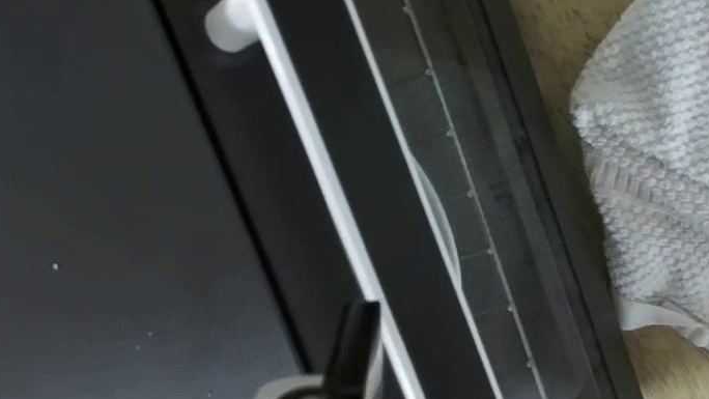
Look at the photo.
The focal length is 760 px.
Depth reading at the pale-edged bar handle seen at [358, 129]?
A) 16.1 centimeters
B) 8.6 centimeters
=> A)
the depth at the spot at pixel [565, 215]?
A) 135.6 centimeters
B) 30.7 centimeters
C) 64.5 centimeters
D) 284.9 centimeters
=> B)
How much more distant from the viewpoint is the spot at pixel [108, 296] than the spot at pixel [204, 46]?
A) 3.1 centimeters
B) 2.0 centimeters
=> A)
What depth does the camera see the spot at pixel [495, 102] at?
A) 59.9 centimeters
B) 7.1 centimeters
C) 14.4 centimeters
D) 29.3 centimeters
=> D)
Depth to the spot at pixel [359, 341], please.
A) 13.6 centimeters
B) 3.3 centimeters
C) 8.5 centimeters
D) 5.3 centimeters
=> A)
